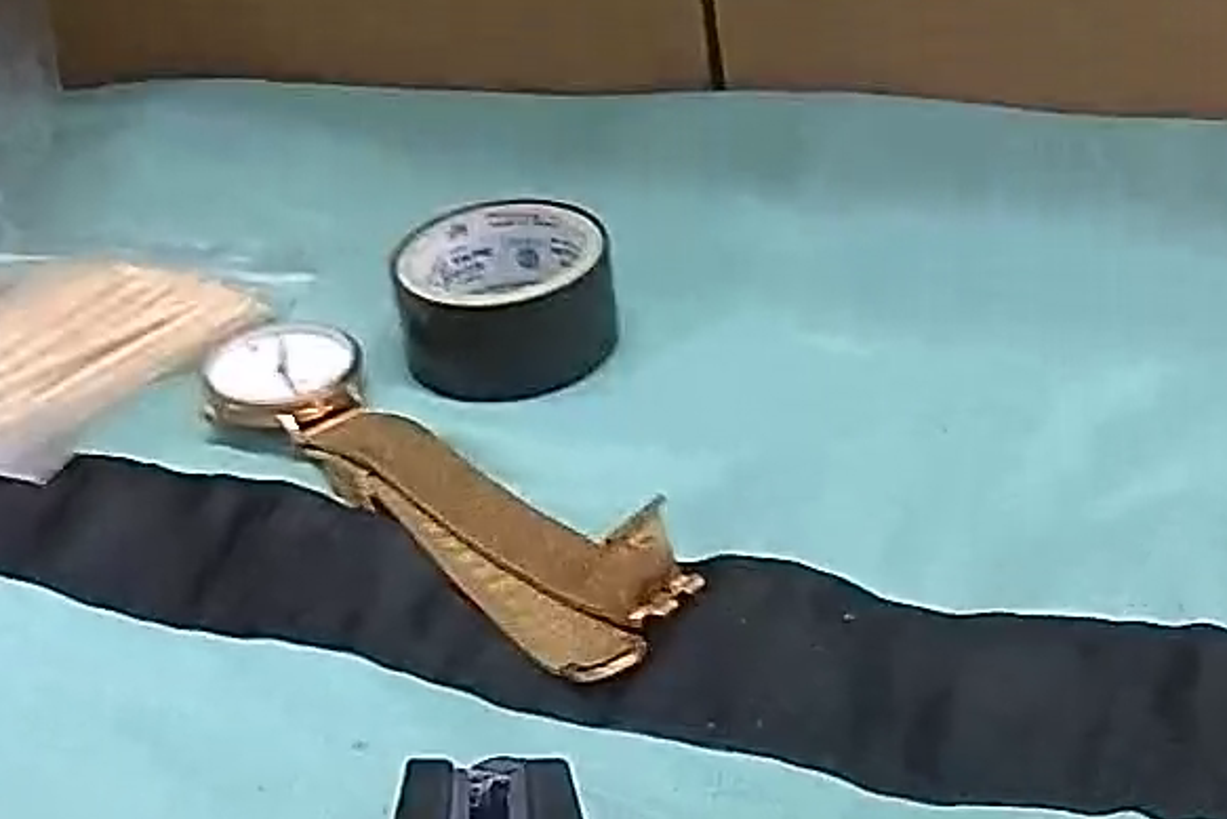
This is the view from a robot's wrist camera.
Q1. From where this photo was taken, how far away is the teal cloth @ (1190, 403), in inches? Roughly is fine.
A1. approx. 9 in

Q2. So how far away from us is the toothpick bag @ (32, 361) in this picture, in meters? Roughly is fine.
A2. approx. 0.28 m

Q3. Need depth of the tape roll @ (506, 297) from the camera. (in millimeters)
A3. approx. 262 mm

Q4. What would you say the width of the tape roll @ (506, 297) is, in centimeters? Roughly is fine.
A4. approx. 4 cm

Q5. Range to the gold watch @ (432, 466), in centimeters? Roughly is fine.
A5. approx. 25 cm

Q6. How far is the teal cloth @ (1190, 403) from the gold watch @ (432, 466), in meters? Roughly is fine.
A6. approx. 0.12 m

